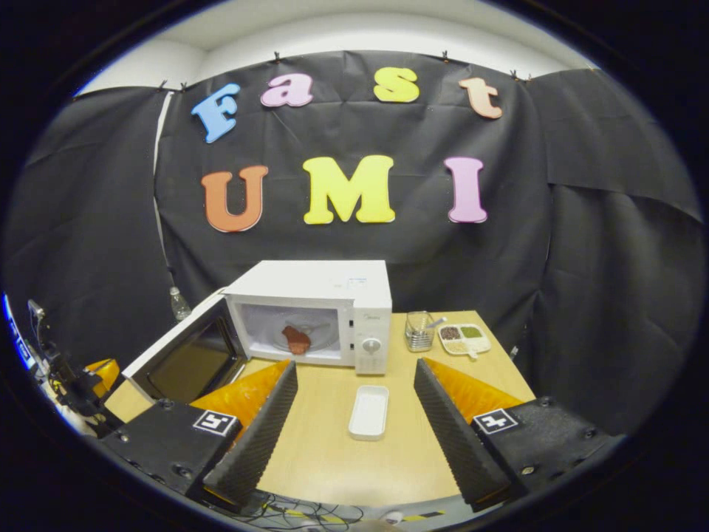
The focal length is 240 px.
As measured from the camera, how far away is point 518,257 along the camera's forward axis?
0.863m

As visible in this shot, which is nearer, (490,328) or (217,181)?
(217,181)

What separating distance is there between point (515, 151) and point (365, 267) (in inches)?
34.99

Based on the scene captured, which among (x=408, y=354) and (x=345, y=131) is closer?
(x=408, y=354)

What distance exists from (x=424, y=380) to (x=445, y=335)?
0.664 m

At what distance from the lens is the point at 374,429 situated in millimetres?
367

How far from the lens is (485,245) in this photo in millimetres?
874

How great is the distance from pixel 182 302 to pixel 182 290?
1.722 feet

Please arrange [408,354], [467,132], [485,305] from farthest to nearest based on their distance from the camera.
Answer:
[485,305], [467,132], [408,354]

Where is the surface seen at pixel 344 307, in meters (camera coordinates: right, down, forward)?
(-0.022, 0.103, 0.514)

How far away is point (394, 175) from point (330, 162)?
0.260 m

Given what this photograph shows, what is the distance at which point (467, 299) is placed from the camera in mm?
951

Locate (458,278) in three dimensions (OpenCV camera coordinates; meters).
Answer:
(0.441, 0.060, 0.930)

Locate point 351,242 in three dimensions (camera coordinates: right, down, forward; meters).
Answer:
(-0.010, -0.106, 0.944)

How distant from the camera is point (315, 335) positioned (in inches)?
27.34

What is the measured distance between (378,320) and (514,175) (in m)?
0.900

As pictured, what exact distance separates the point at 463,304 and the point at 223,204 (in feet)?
3.849

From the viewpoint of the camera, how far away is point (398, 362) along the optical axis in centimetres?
61.2

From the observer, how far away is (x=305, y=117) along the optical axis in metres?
0.766

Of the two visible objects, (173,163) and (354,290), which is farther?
(173,163)

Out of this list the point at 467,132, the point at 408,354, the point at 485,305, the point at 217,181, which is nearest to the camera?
the point at 408,354

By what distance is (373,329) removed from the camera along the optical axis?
49.9cm

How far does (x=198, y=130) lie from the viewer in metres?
0.719
